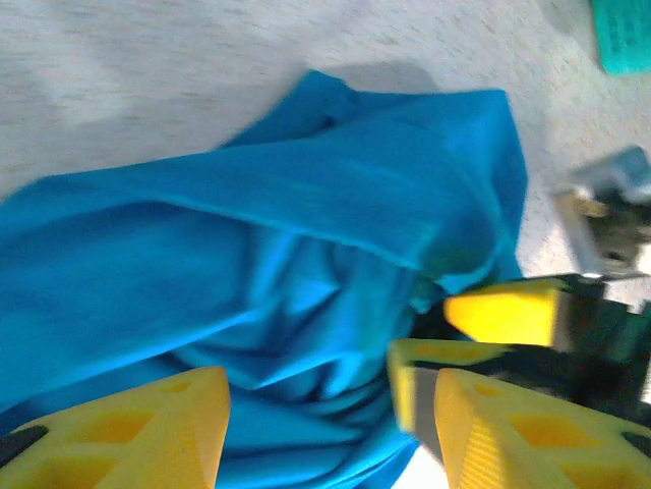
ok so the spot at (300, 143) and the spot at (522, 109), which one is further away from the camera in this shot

The spot at (522, 109) is farther.

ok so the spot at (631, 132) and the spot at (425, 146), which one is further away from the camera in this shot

The spot at (631, 132) is farther.

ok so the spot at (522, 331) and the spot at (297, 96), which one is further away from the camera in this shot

The spot at (297, 96) is farther.

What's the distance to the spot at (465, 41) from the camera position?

Its depth is about 0.31 m.

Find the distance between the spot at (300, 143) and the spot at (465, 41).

I'd say 0.20 m.

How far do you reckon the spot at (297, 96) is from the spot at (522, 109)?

Estimated: 0.20 m.

